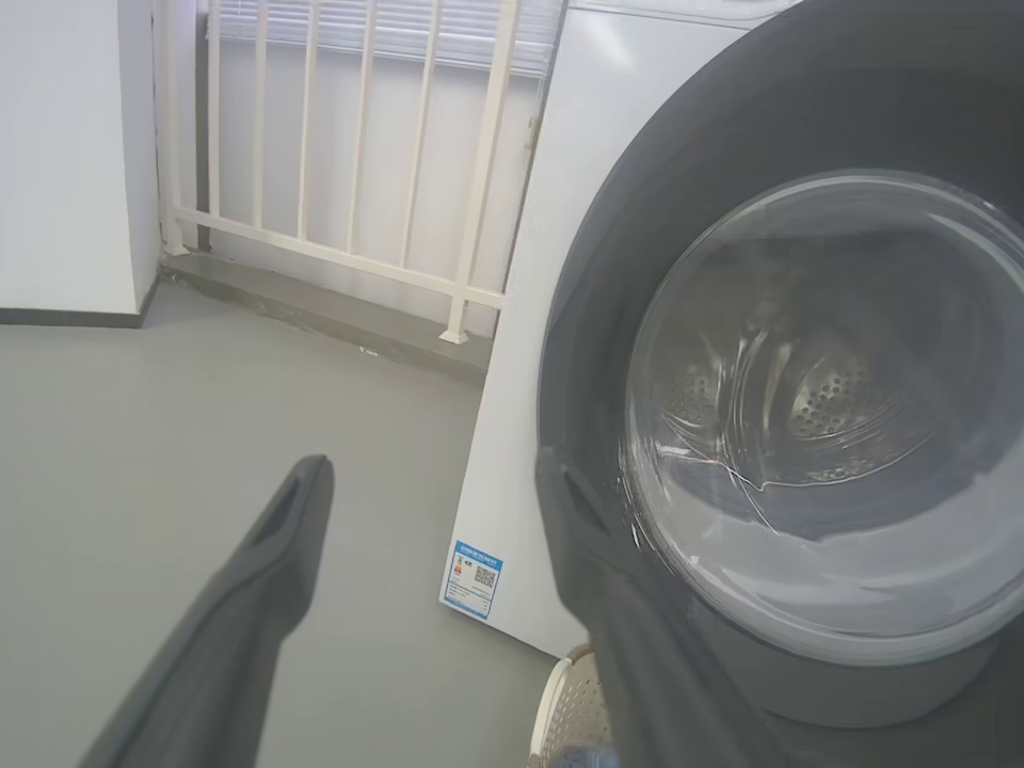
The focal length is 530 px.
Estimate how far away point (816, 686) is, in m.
0.53
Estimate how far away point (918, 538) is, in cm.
47.9
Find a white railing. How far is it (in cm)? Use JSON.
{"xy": [357, 160], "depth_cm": 156.2}
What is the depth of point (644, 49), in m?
0.43
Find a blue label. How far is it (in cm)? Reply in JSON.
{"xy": [474, 577], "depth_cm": 69.5}
